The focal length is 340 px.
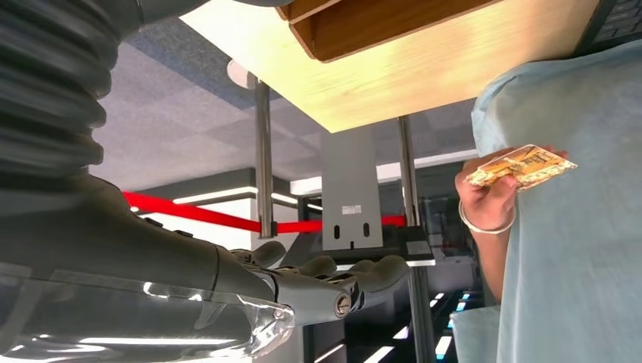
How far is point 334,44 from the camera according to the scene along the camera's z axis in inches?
9.10

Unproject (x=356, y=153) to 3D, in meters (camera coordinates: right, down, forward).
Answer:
(0.126, -0.099, 1.183)

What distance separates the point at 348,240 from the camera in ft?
3.51

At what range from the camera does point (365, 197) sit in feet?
3.66

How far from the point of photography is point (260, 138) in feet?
4.86

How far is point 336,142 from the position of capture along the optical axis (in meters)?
1.21

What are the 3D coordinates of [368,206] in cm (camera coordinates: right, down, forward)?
(15.7, 8.0, 110.4)

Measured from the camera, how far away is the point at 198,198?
9.555ft

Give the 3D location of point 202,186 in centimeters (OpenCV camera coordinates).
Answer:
(-101.6, 4.2, 292.1)

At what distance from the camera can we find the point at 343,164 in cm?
117.2

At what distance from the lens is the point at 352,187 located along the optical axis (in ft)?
3.73

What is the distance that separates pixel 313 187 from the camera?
10.444 feet
